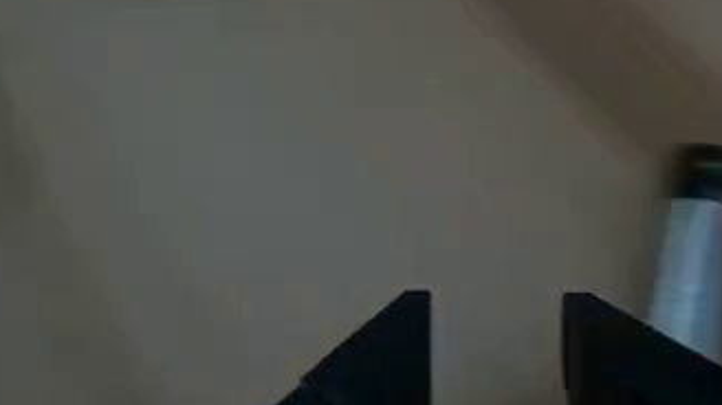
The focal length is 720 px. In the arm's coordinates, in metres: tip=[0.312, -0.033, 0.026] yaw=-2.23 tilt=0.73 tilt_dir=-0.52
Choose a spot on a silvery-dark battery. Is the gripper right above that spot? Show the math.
Silvery-dark battery: at (692, 296)
Where the gripper would land: (507, 351)
Gap right in the image ≈ 0.036 m
Gap up in the image ≈ 0.009 m
Image right, in the arm's axes = (cos(yaw), sin(yaw)) = (cos(-2.23), sin(-2.23)) = (-0.612, -0.790)
Image up, in the arm's axes = (-sin(yaw), cos(yaw)) = (0.790, -0.612)
Move = gap right × image right + gap up × image up = 0.036 × (-0.612, -0.790) + 0.009 × (0.790, -0.612) = (-0.015, -0.034) m
Goal = tip + move = (0.312, -0.033) + (-0.015, -0.034) = (0.297, -0.067) m
Length of the move = √((-0.015)² + (-0.034)²) = 0.037 m
Lined up (within 0.02 m)? 0.037 ≥ 0.02, so no
